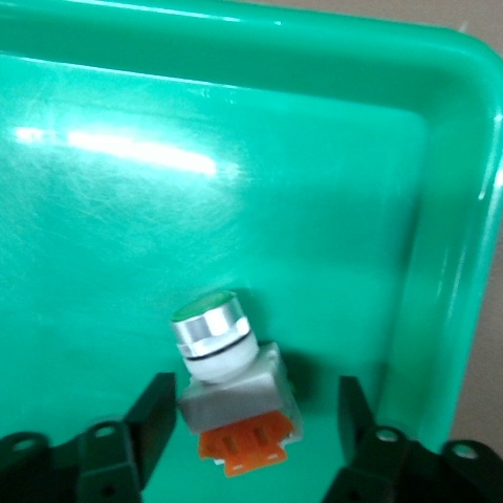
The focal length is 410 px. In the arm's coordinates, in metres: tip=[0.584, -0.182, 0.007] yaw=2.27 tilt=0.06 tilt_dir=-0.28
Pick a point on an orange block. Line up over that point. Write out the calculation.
Orange block: pixel (228, 393)
Spot straight below the gripper: (256, 409)
Gap right in the image: about -0.007 m
Gap up in the image: about 0.016 m
Image right, in the arm's axes = (cos(yaw), sin(yaw)) = (cos(2.27), sin(2.27)) = (-0.644, 0.765)
Image up, in the arm's axes = (-sin(yaw), cos(yaw)) = (-0.765, -0.644)
Move = gap right * image right + gap up * image up = -0.007 * (-0.644, 0.765) + 0.016 * (-0.765, -0.644) = (-0.008, -0.016) m
New position = tip + move = (0.584, -0.182) + (-0.008, -0.016) = (0.576, -0.198) m
Distance to move = sqrt((-0.008)^2 + (-0.016)^2) = 0.018 m
Lined up already (within 0.02 m)? 0.018 < 0.02, so yes
